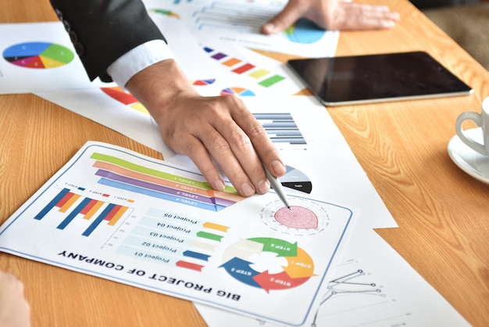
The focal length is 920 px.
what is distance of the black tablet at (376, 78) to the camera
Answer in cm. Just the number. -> 119.7
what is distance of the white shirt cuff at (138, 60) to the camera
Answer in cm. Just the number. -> 112.4
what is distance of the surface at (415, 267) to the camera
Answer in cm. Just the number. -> 88.3
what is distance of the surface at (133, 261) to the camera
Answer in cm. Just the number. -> 86.5
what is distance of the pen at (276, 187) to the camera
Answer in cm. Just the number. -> 96.5
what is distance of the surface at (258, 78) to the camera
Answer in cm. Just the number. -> 119.9
